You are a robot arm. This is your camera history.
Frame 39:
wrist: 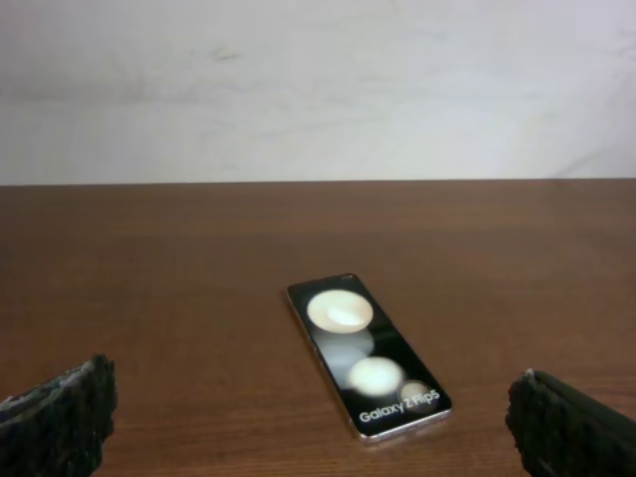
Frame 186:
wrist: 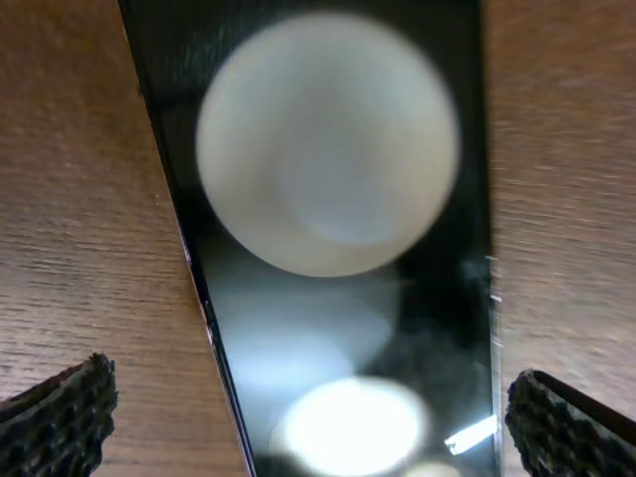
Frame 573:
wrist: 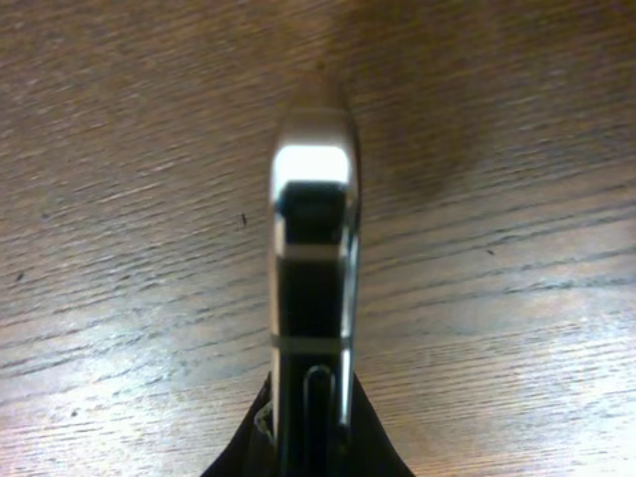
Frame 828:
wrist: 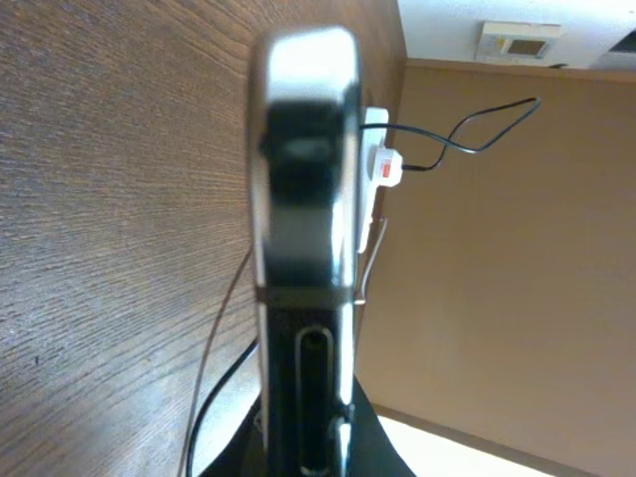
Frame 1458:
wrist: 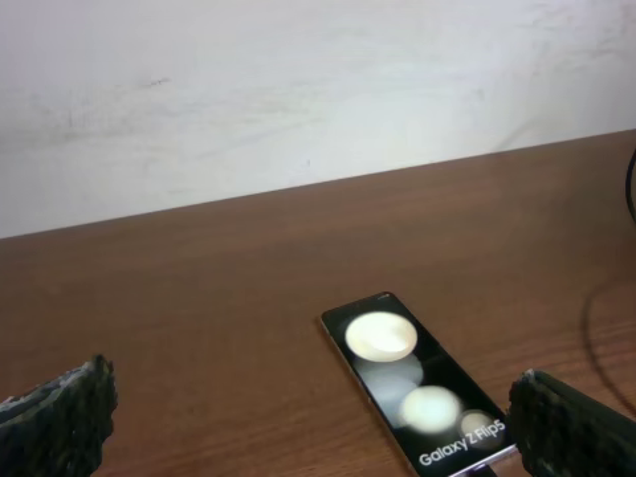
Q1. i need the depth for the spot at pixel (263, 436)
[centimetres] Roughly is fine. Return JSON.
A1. {"estimate_cm": 28}

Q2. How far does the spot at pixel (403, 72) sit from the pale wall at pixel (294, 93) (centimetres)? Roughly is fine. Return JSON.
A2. {"estimate_cm": 15}

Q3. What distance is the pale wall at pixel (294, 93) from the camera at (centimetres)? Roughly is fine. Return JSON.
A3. {"estimate_cm": 57}

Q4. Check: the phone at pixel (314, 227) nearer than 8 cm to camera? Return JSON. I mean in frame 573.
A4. {"estimate": true}

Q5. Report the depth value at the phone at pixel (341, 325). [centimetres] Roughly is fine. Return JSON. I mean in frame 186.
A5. {"estimate_cm": 11}

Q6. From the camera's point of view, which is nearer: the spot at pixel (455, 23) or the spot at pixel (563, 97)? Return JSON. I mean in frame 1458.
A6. {"estimate": "spot at pixel (455, 23)"}

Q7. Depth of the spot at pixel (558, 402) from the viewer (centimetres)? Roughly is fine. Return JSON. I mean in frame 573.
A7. {"estimate_cm": 14}

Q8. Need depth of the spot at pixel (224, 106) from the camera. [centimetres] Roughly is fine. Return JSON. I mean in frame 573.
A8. {"estimate_cm": 10}

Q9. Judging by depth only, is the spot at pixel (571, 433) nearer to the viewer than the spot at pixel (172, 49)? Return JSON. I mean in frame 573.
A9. {"estimate": false}

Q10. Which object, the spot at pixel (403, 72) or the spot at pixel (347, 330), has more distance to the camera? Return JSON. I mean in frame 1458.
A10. {"estimate": "spot at pixel (403, 72)"}

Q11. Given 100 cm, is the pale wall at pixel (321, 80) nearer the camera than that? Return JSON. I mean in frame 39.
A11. {"estimate": true}

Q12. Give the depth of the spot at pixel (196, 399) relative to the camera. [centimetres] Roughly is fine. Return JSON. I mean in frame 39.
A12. {"estimate_cm": 30}

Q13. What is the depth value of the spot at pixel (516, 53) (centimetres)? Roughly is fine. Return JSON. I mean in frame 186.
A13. {"estimate_cm": 10}

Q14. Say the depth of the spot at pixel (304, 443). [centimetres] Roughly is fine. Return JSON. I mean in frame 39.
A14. {"estimate_cm": 27}

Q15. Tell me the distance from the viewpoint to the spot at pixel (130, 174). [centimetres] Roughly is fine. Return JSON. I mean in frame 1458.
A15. {"estimate_cm": 57}

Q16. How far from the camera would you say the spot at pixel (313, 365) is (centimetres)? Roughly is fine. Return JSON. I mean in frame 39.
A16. {"estimate_cm": 32}

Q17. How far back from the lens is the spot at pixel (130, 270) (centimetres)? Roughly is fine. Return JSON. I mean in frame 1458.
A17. {"estimate_cm": 47}

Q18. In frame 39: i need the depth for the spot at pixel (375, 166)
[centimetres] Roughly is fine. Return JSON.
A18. {"estimate_cm": 62}

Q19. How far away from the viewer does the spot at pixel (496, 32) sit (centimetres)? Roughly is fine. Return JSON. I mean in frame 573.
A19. {"estimate_cm": 9}

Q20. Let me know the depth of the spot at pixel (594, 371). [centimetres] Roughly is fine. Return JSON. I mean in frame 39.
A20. {"estimate_cm": 32}

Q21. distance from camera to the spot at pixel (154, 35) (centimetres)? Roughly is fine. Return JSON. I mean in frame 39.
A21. {"estimate_cm": 51}

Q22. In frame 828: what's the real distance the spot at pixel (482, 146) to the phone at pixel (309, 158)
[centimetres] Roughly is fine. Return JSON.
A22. {"estimate_cm": 91}

